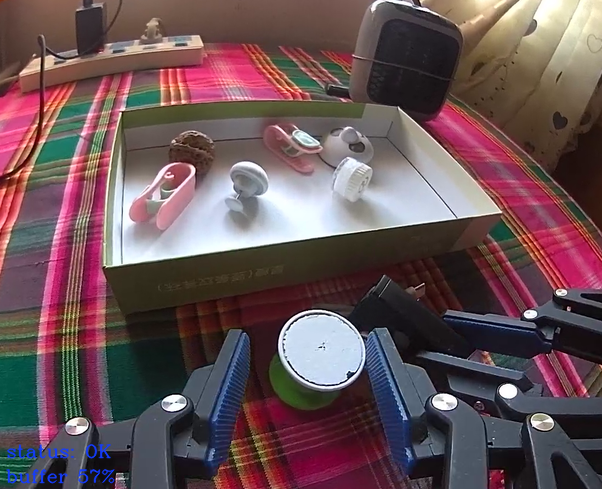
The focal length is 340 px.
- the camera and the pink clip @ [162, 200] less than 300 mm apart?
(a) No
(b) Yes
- (b) Yes
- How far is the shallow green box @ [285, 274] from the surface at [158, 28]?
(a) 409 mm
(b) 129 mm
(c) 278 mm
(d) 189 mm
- (a) 409 mm
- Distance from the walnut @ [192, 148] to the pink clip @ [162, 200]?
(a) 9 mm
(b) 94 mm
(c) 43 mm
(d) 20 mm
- (c) 43 mm
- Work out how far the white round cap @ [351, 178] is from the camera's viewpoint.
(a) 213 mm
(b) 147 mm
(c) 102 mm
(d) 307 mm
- (a) 213 mm
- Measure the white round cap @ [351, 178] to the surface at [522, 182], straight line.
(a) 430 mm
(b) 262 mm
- (b) 262 mm
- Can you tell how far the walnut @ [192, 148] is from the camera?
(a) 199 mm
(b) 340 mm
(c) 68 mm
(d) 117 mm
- (a) 199 mm
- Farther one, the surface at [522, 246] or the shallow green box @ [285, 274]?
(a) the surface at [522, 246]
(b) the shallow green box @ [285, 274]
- (a) the surface at [522, 246]
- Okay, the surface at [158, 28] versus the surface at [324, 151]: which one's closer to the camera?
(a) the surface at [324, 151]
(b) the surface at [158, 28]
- (a) the surface at [324, 151]
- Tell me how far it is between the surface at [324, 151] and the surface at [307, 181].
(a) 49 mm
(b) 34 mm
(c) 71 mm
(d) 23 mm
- (b) 34 mm
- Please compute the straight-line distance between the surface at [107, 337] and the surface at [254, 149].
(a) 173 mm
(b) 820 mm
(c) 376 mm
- (a) 173 mm
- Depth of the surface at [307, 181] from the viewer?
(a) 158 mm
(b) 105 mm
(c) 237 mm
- (c) 237 mm
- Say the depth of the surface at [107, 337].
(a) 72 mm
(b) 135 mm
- (b) 135 mm
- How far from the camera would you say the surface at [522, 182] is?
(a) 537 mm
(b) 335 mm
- (b) 335 mm
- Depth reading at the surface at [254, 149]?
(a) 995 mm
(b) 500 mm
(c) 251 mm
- (c) 251 mm
